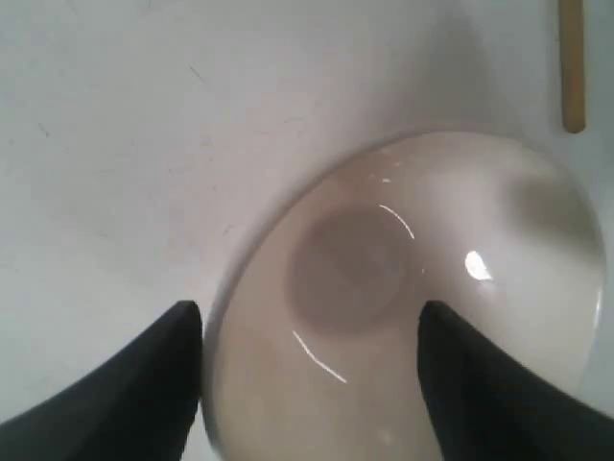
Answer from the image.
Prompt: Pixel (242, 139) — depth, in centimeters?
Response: 14.1 cm

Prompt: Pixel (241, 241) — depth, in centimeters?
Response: 14.7 cm

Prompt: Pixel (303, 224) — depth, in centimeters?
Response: 15.1 cm

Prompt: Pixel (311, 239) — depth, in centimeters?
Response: 15.3 cm

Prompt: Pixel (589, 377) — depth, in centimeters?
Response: 20.7 cm

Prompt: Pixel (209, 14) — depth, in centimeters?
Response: 13.1 cm

